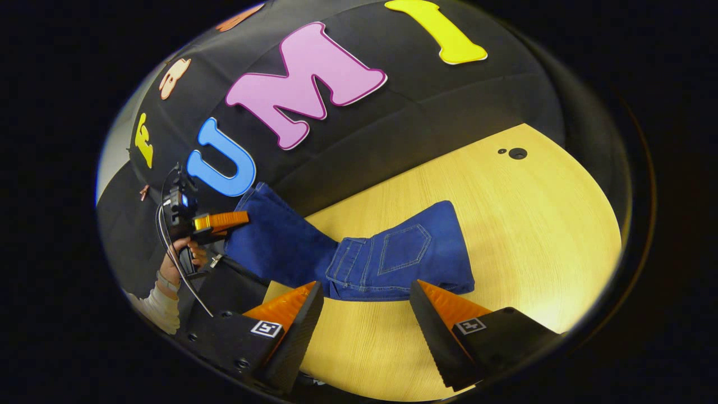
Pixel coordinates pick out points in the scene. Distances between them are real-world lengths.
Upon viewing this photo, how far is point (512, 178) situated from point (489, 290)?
0.907 ft

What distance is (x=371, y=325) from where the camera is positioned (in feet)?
0.927

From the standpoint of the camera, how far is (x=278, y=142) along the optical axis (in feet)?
1.518

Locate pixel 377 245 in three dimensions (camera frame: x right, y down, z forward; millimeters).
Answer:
(41, 106, 419)

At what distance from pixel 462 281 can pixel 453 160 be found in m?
0.392

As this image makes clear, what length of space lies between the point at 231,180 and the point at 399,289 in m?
0.657

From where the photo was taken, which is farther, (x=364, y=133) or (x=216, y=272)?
(x=216, y=272)

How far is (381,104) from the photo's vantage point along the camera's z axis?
377mm

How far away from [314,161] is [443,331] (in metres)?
0.553

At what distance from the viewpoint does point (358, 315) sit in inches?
12.55

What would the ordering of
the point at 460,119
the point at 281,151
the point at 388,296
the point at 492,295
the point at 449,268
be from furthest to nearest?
the point at 281,151, the point at 460,119, the point at 388,296, the point at 449,268, the point at 492,295

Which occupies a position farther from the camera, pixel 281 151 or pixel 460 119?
pixel 281 151

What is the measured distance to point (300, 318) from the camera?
8.3 centimetres

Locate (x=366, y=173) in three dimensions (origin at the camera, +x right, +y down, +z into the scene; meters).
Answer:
(0.019, -0.124, 0.579)

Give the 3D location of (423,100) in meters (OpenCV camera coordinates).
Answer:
(0.159, -0.304, 0.360)

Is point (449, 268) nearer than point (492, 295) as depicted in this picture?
No

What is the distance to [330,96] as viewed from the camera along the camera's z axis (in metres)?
0.359

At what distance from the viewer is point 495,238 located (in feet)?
0.825

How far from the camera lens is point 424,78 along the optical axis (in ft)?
1.009

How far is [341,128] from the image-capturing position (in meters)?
0.440

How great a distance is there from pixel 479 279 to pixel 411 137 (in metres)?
0.432

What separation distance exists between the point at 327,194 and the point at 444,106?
51.5 centimetres

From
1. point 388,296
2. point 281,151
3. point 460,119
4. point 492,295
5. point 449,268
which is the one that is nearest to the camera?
point 492,295
